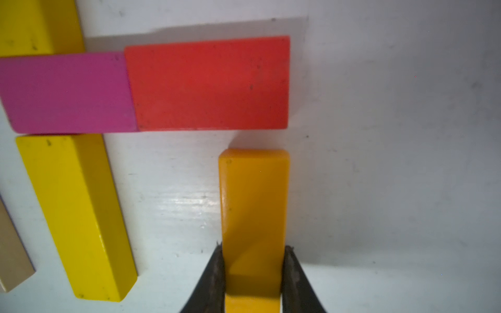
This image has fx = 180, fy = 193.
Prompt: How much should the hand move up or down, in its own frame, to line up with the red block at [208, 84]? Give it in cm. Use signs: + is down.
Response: -8.1

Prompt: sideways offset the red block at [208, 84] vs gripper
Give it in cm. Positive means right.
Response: -2.0

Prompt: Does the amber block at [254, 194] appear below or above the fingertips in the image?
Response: above

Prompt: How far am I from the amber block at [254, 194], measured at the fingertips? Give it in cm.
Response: 4.2

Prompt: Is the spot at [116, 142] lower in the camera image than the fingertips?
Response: no

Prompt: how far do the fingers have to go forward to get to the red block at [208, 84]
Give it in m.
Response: 0.006

